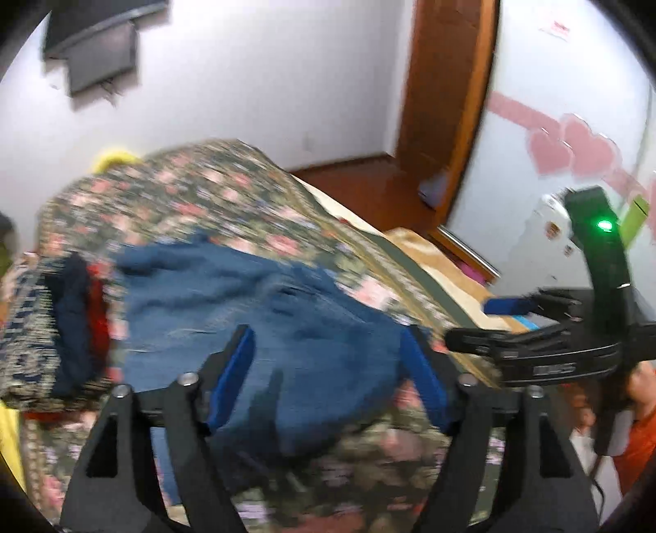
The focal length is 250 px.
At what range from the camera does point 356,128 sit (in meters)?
1.793

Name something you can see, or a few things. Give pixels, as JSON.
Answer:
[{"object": "dark wall-mounted screen", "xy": [99, 66]}, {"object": "folded denim jeans", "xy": [254, 312]}]

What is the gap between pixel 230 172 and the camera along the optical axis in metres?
0.556

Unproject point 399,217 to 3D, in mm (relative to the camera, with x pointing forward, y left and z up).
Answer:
(1459, -426, 279)

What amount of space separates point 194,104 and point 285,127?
62.6 centimetres

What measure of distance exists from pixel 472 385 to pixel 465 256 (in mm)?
1282

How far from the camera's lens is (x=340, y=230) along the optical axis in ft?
1.501

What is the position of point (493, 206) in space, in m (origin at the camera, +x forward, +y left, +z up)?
(0.947, -0.751, 0.263)

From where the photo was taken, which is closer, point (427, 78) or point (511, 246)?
point (511, 246)

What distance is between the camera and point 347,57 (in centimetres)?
130.3

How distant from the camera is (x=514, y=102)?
0.632 metres

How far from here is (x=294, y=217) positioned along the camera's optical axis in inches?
20.46

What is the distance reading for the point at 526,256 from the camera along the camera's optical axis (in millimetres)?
620

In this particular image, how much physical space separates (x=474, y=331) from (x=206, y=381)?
153mm

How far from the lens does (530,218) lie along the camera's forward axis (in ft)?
1.873

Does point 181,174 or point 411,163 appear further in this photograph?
point 411,163

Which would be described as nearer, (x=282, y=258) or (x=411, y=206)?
(x=282, y=258)

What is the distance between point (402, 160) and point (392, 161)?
120mm
